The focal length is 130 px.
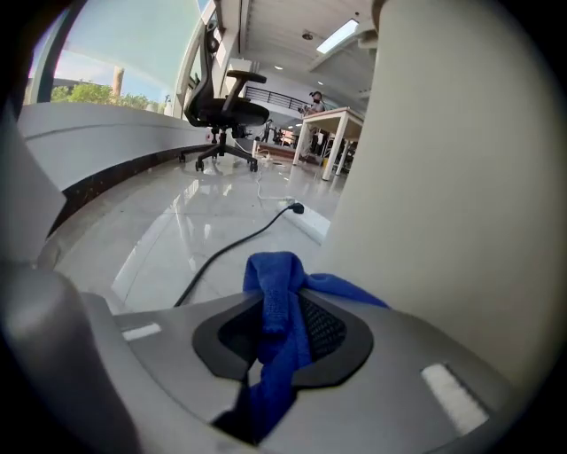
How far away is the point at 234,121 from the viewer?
732 mm

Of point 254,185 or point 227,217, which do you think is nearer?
point 227,217

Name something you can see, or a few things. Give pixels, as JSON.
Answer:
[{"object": "cloth", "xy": [275, 271]}, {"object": "black cable", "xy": [234, 244]}]

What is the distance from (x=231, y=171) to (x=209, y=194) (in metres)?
0.438

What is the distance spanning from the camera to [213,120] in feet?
2.242

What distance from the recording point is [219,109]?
60.7cm

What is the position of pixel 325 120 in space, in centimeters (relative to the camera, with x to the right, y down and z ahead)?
(44.5, -120.2, 129.4)

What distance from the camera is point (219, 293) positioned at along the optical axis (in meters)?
0.166

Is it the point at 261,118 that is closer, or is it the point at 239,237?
the point at 239,237

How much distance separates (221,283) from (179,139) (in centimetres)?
146.7

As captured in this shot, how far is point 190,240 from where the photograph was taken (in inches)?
9.60

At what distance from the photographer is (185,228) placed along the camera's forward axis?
0.271m

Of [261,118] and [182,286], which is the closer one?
[182,286]

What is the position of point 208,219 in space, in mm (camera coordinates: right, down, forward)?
(-205, -12, 321)

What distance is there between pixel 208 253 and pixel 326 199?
64.8cm

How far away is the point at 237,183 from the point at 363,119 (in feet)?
4.396

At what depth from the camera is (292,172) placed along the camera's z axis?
1.248m

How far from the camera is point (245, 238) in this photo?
0.280 metres
